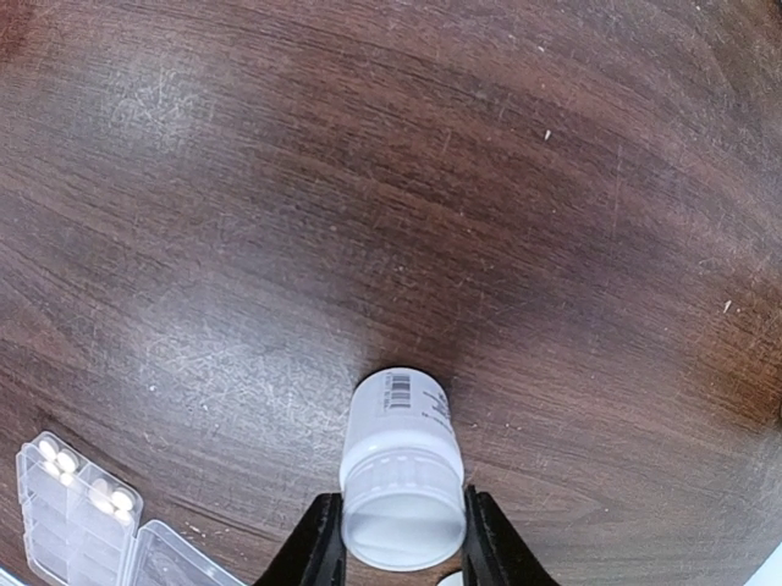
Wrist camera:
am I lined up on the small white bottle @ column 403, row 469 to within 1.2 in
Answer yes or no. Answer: Yes.
